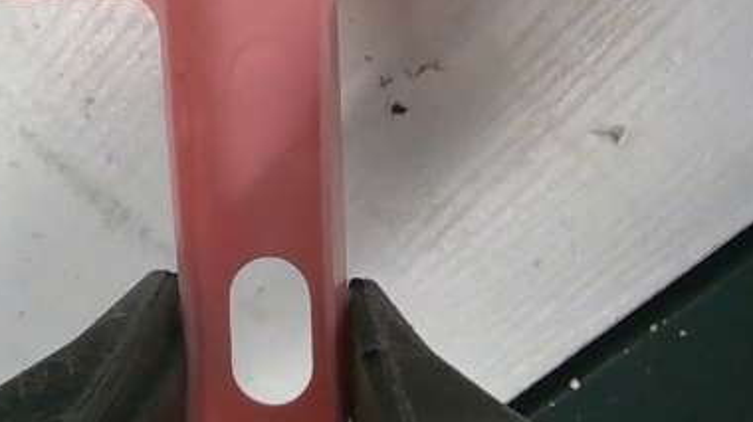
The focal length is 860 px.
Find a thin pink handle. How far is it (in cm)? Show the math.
Location: (250, 16)
Endpoints: (178, 240), (342, 230)
Size in pixels = √((342 − 178)² + (240 − 230)²) = 164 px
Physical size ≈ 2.5 cm
Depth = focal length × physical size ÷ size in pixels = 860 × 2.5 ÷ 164 = 13.1 cm
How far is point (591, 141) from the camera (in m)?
0.19
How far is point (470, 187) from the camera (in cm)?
20.0
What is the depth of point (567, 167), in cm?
19.4
